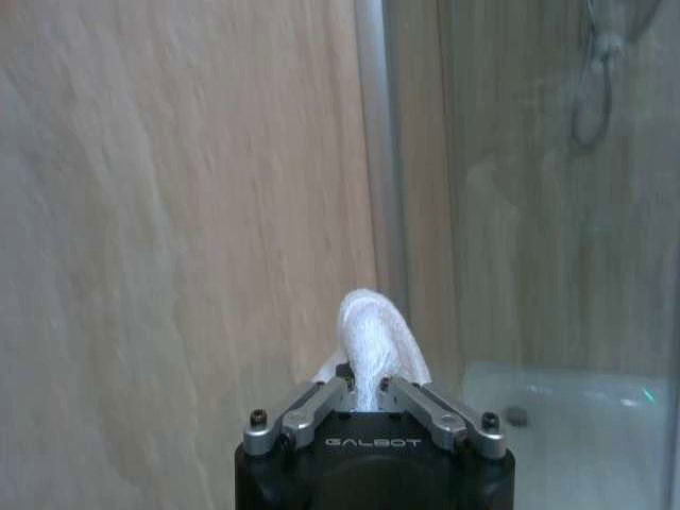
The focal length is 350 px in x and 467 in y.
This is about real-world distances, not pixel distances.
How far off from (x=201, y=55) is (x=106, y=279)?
5.44 inches

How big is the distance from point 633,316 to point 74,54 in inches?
53.41

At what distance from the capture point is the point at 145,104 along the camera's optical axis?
0.220 m

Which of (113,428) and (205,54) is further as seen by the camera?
(205,54)

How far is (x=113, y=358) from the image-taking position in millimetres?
205

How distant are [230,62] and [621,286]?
1236 mm

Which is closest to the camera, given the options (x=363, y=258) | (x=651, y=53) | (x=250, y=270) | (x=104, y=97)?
(x=104, y=97)

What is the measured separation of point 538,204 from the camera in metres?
1.141

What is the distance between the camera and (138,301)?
0.715 ft

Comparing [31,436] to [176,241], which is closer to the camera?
[31,436]

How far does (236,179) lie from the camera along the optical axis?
28.7cm

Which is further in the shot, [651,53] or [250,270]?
[651,53]

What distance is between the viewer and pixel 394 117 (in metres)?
0.510

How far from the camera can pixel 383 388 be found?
0.188m

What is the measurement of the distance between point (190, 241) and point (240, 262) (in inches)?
1.97

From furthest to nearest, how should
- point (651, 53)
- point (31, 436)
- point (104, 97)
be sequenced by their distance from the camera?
point (651, 53), point (104, 97), point (31, 436)

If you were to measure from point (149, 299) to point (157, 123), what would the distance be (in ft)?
0.285

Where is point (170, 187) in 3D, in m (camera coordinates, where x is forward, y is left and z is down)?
(0.236, 0.118, -0.036)

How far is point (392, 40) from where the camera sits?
1.628ft

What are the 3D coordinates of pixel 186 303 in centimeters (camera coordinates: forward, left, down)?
(24.8, 11.3, 2.5)

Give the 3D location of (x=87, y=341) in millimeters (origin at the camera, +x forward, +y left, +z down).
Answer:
(193, 144, 36)

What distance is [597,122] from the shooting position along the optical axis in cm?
107.3

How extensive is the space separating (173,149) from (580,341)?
128.1cm
